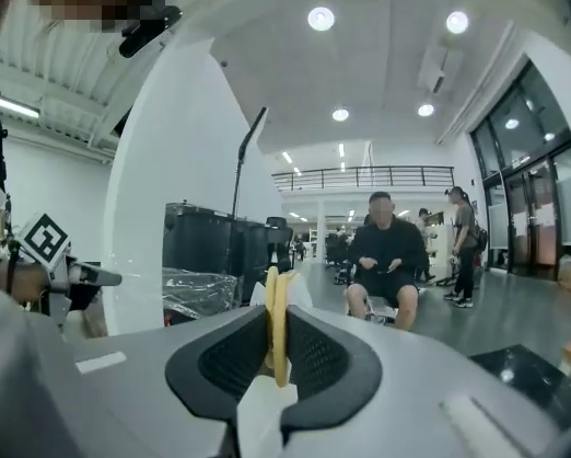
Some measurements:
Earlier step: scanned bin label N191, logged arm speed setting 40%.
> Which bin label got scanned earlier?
N191
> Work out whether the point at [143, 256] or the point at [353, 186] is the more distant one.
The point at [353, 186].
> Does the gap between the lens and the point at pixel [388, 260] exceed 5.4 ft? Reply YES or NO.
NO.
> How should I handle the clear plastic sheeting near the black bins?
Gently, so it doesn't snag or tear
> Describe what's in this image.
A gripper camera looks out over a bright indoor workspace with a man in dark clothes sitting ahead, other people standing behind him, black bins on the left and glass doors on the right.
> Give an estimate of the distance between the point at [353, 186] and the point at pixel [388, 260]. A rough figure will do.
17 ft.
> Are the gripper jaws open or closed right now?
The gripper looks closed, with its jaws around something thin and yellowish.
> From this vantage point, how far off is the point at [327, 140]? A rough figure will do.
21 ft.
